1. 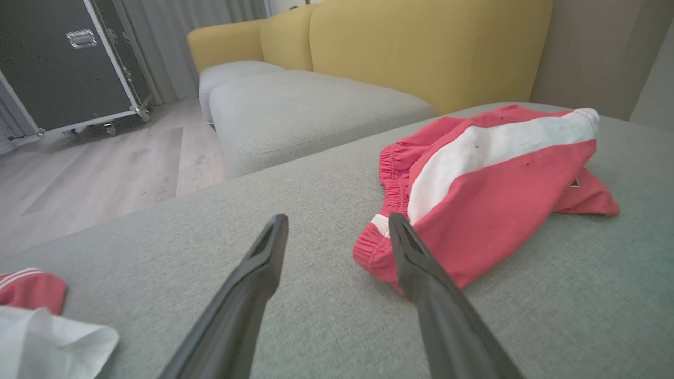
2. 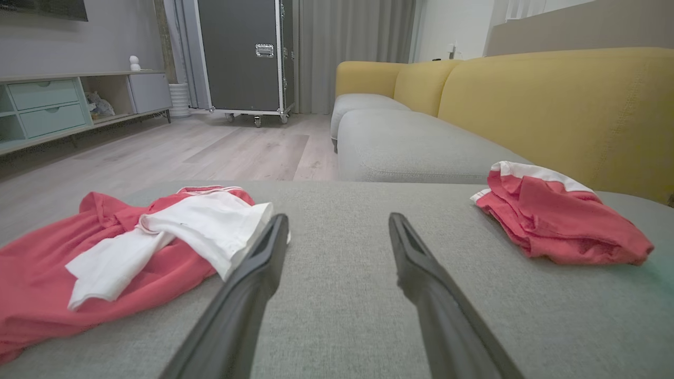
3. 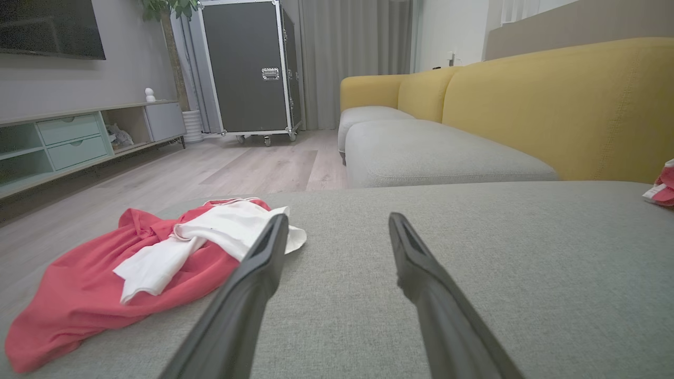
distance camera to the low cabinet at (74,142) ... 155.2 cm
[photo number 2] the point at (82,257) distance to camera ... 21.8 cm
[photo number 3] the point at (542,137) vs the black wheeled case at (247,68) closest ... the point at (542,137)
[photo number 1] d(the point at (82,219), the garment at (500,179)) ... 146.5 cm
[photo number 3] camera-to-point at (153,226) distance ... 31.9 cm
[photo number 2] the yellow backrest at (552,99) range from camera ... 76.0 cm
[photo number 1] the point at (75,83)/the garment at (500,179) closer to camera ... the garment at (500,179)
